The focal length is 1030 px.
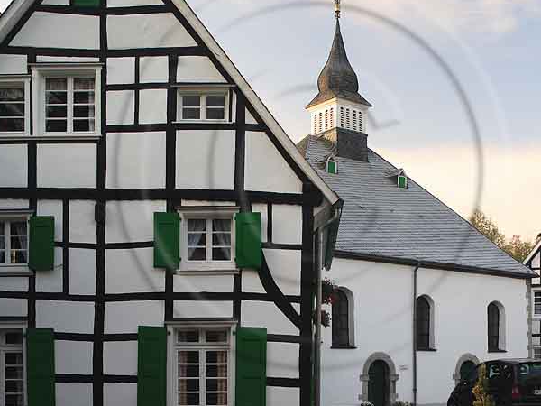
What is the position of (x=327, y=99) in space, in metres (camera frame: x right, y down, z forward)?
(2.43, -4.38, 43.53)

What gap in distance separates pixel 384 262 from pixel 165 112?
643 inches

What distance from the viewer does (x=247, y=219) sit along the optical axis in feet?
65.6

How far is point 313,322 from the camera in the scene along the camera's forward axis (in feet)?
69.1

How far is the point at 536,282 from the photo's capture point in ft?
177

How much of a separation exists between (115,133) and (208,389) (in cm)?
530

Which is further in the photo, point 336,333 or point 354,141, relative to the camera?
point 354,141

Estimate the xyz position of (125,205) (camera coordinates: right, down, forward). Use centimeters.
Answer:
(-283, 4, 2026)

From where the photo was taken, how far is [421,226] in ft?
127

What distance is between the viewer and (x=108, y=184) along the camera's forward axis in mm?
20324

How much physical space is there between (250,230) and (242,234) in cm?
16

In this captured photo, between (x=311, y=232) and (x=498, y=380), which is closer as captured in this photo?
(x=311, y=232)

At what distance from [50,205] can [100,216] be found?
1.03 m

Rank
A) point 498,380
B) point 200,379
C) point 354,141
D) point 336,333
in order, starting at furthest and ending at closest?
point 354,141
point 336,333
point 498,380
point 200,379

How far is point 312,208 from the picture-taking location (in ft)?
66.7

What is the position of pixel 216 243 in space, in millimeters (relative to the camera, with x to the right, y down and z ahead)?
(-1060, 793, 20486)

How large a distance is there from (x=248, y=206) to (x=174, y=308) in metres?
2.43

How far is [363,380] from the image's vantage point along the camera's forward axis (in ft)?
112

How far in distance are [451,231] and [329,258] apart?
13849 millimetres

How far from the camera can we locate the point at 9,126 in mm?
20738

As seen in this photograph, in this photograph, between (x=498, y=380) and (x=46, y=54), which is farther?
(x=498, y=380)

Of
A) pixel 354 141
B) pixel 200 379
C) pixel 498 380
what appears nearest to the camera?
pixel 200 379

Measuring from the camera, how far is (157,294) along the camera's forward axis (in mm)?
19984
